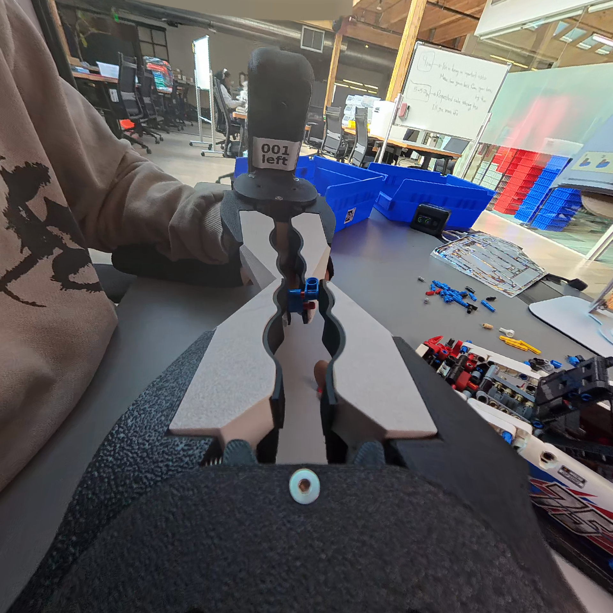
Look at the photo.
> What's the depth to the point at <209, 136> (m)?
4.865
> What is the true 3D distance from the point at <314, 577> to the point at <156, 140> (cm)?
550.6
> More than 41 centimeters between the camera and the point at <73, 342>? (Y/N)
N
